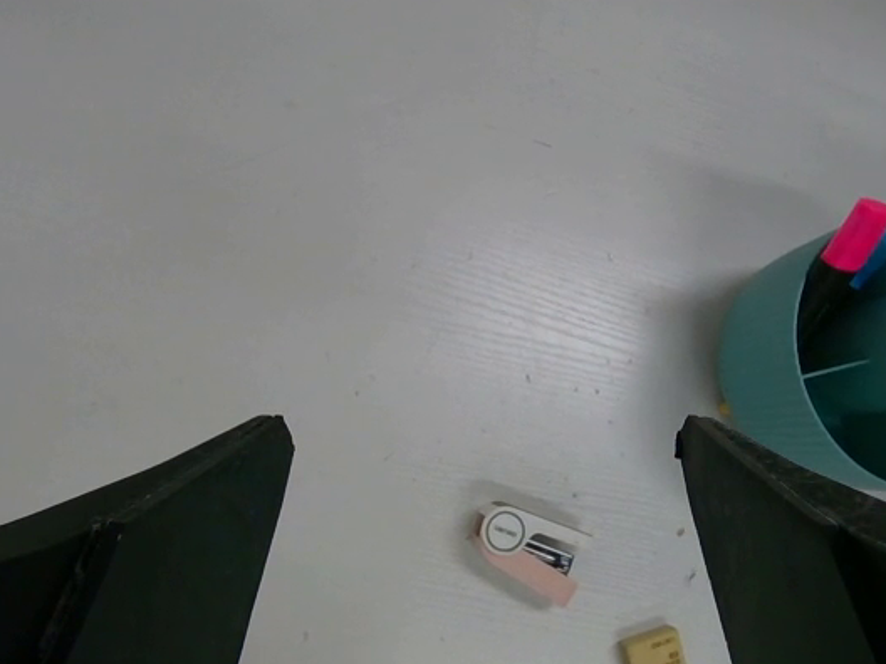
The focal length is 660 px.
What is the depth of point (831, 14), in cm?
47.9
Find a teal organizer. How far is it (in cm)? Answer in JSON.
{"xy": [853, 416], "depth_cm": 37.9}
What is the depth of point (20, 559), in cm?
7.1
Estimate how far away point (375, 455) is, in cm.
35.7
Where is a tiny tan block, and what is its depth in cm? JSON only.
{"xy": [651, 653], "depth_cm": 37.1}
